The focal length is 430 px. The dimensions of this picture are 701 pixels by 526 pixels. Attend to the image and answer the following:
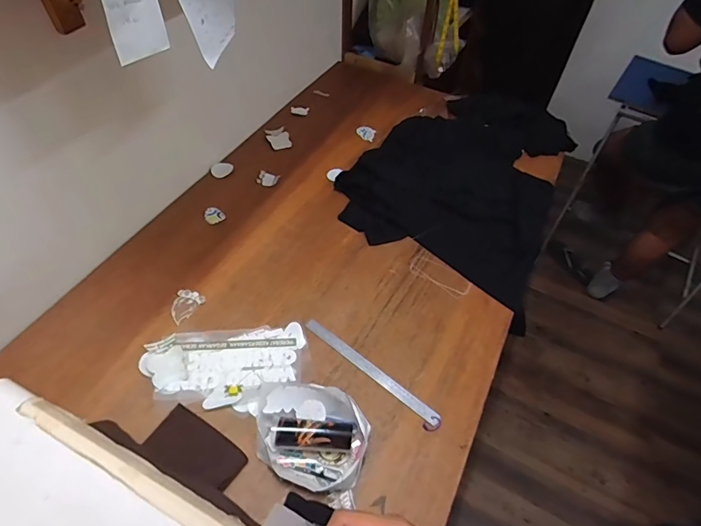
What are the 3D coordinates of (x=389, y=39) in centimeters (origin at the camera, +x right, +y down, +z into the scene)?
(14.1, -81.1, 157.1)

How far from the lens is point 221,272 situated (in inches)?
40.44

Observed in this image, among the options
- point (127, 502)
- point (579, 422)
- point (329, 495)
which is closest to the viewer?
point (127, 502)

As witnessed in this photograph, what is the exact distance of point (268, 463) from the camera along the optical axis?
2.467 feet

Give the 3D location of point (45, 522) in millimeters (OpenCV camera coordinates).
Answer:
(-387, 330, 552)

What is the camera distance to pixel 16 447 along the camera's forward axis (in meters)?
0.59

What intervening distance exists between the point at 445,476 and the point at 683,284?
184.4cm

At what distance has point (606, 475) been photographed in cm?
159.5

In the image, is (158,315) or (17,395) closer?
(17,395)

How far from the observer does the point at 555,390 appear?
1762 mm

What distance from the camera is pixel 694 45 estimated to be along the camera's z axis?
120.5 cm

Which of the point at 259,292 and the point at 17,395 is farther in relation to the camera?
the point at 259,292

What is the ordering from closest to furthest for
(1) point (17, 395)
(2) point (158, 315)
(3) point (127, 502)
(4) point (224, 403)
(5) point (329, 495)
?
(3) point (127, 502), (1) point (17, 395), (5) point (329, 495), (4) point (224, 403), (2) point (158, 315)

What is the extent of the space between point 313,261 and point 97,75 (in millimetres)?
579

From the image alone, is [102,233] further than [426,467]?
Yes

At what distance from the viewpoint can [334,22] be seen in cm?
160.1

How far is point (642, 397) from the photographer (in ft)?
5.96

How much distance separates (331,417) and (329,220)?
52.4cm

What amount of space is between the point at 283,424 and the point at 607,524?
4.592 feet

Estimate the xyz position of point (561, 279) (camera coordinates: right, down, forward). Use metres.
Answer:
(1.039, 0.079, 2.127)

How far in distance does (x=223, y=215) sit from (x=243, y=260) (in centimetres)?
15.5

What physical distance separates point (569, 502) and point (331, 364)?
3.944 feet

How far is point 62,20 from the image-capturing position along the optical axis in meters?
0.73
